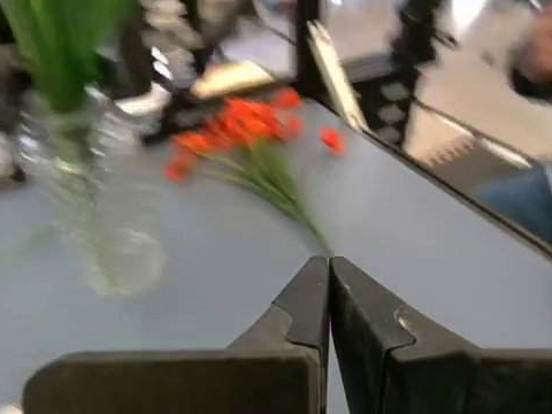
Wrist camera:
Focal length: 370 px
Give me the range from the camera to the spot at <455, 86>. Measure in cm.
238

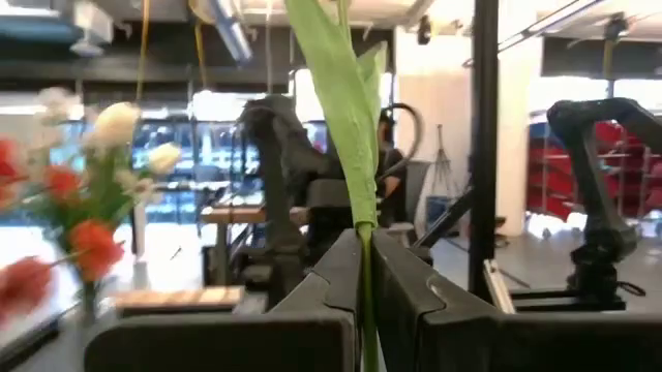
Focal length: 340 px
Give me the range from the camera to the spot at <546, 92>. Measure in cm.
450

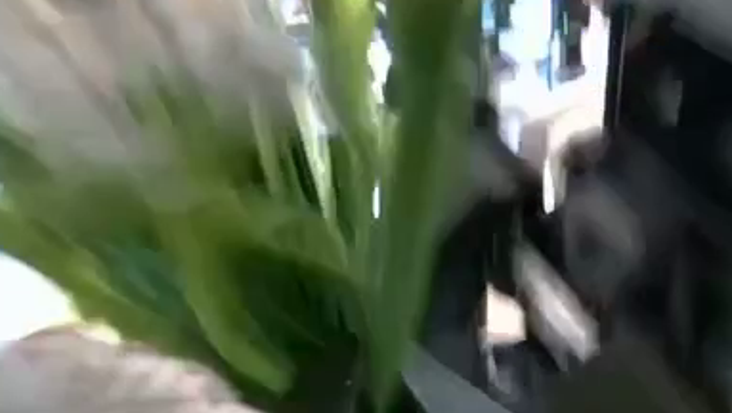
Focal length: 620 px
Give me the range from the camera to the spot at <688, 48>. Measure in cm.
12

